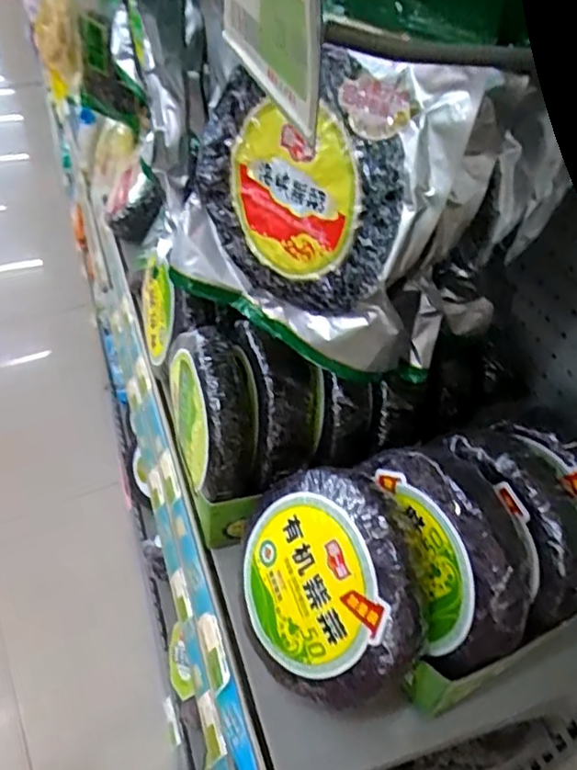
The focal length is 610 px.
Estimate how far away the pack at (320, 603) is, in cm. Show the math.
Opposite edges: (330, 469), (332, 708)
Actual size ≈ 21.5 cm
Apparent size = sqrt((332 - 330)^2 + (708 - 469)^2) = 239 px
Depth = focal length * actual size / apparent size = 610 * 21.5 / 239 = 54.9 cm
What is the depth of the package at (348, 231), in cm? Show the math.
Opposite edges: (448, 66), (338, 374)
Actual size ≈ 26.9 cm
Apparent size = sqrt((448 - 338)^2 + (374 - 66)^2) = 327 px
Depth = focal length * actual size / apparent size = 610 * 26.9 / 327 = 50.2 cm
